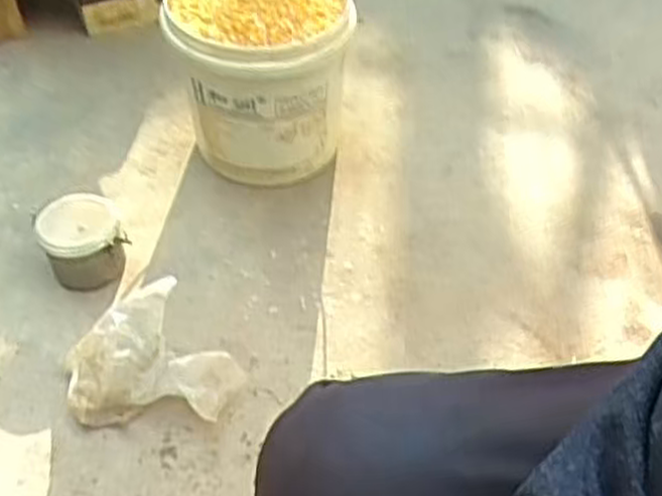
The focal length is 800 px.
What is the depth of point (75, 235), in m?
1.024
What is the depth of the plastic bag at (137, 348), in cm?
92.8
